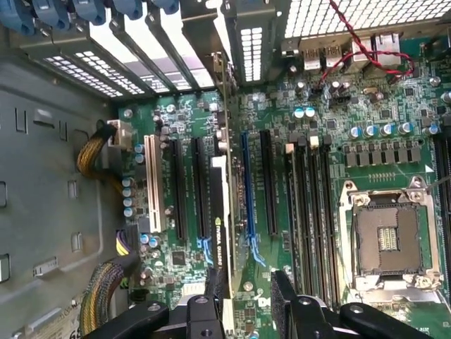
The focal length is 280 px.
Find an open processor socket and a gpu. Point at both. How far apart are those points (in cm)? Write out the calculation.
Open processor socket: pixel (387, 241), depth: about 23.2 cm
Gpu: pixel (224, 212), depth: about 17.1 cm
Gap in the image plane: about 14.2 cm
Depth gap = 23.2 - 17.1 = 6.1 cm
Distance = sqrt(gap in the image plane^2 + depth gap^2) = sqrt(14.2^2 + 6.1^2) = 15.5 cm
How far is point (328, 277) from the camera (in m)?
0.236
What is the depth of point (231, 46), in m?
0.175
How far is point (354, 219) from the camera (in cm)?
23.4
